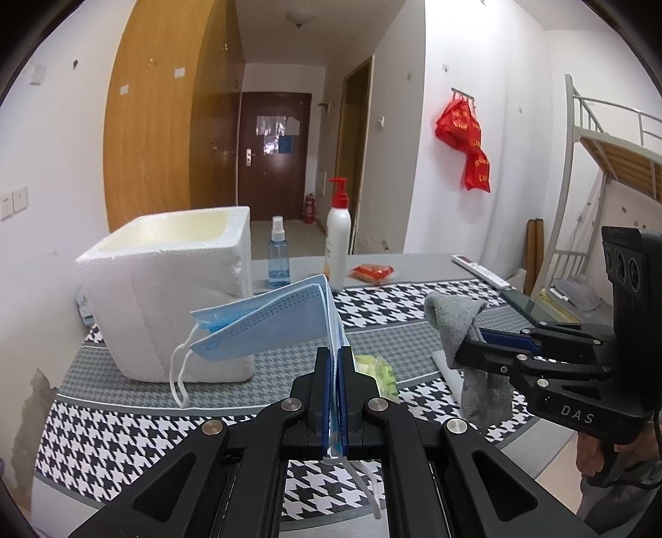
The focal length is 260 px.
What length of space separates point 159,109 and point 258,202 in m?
2.768

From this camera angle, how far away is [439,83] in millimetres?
1061

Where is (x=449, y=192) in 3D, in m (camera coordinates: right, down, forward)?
(0.747, -0.613, 1.439)

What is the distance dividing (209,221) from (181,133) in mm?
1167

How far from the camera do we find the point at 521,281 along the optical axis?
1852 mm

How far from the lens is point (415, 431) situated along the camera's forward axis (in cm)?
6.5

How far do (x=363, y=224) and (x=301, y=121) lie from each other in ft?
7.511

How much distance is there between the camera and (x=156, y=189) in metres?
1.080

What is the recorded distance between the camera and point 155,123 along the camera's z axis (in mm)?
898

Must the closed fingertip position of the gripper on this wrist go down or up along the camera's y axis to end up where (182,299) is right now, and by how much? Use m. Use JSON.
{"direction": "up", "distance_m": 0.025}

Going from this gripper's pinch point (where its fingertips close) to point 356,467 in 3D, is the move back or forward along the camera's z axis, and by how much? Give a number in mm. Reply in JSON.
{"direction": "forward", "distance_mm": 57}

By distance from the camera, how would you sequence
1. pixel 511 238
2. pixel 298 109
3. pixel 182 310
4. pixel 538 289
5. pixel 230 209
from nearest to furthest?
pixel 182 310 → pixel 230 209 → pixel 538 289 → pixel 511 238 → pixel 298 109

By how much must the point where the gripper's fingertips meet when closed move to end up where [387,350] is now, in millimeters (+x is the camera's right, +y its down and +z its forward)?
(74, 50, 203)

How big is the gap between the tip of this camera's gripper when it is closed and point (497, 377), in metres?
0.114

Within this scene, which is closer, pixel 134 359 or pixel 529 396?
pixel 529 396

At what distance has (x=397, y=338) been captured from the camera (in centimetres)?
35.7

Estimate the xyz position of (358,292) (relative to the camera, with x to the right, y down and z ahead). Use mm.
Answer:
(48, 8, 469)

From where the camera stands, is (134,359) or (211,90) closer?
(134,359)

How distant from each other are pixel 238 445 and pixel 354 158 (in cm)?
295.7

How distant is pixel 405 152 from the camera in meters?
1.397

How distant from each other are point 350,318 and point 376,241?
1.619 metres

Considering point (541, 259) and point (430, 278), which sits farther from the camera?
point (541, 259)

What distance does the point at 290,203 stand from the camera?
3.754 metres

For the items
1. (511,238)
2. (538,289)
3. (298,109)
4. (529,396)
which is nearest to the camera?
(529,396)

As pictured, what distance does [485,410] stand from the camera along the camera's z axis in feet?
0.450

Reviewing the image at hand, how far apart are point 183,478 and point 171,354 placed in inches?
8.42

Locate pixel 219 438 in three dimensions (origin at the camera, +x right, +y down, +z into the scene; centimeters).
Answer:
(-3.4, 4.5, 6.1)
